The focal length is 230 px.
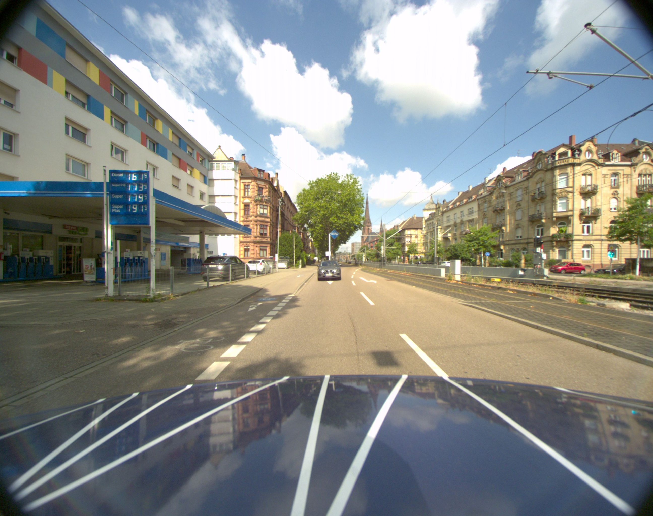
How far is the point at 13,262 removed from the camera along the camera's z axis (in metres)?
14.0

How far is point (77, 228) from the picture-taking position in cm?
1804

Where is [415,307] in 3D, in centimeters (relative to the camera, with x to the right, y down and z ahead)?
(290, 154, 761)

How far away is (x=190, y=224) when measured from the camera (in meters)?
20.4

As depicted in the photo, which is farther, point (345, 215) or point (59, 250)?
point (345, 215)

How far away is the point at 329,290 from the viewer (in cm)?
1242

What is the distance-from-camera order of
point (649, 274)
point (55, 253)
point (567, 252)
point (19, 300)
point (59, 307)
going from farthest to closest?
point (567, 252) > point (649, 274) > point (55, 253) > point (19, 300) > point (59, 307)

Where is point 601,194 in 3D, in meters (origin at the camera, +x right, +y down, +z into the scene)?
(41.55, -10.06, 34.78)

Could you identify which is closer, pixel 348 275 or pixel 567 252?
pixel 348 275

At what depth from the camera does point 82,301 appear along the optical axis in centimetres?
807

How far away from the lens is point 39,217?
1567 cm

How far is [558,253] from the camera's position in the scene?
36121 millimetres

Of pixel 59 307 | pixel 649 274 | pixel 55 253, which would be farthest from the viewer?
pixel 649 274

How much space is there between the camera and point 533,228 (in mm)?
39464

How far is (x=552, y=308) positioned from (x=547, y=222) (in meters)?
41.8

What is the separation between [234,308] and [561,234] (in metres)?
48.2

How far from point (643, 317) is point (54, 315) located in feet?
55.4

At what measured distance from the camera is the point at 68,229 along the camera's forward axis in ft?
56.9

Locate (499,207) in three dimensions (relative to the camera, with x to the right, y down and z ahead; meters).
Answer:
(35.65, -10.99, 47.45)

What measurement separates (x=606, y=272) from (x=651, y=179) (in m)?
24.5

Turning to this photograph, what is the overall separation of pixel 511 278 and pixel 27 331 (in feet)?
91.1

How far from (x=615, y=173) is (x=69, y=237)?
220 feet

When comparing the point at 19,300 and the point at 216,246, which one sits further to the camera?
the point at 216,246
